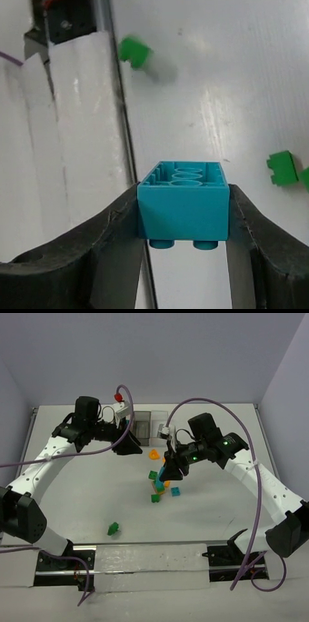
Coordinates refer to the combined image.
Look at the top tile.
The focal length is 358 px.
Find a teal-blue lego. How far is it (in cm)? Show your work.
Position in the image: (183, 209)
Opposite edges: (138, 205), (229, 205)
Span in the image = 229 - 138 = 91 px
Real span ≈ 3.1 cm
Distance = focal length * real span / span in the image = 358 * 3.1 / 91 = 12.2 cm
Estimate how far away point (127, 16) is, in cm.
45.1
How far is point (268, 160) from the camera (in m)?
0.350
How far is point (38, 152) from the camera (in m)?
0.480
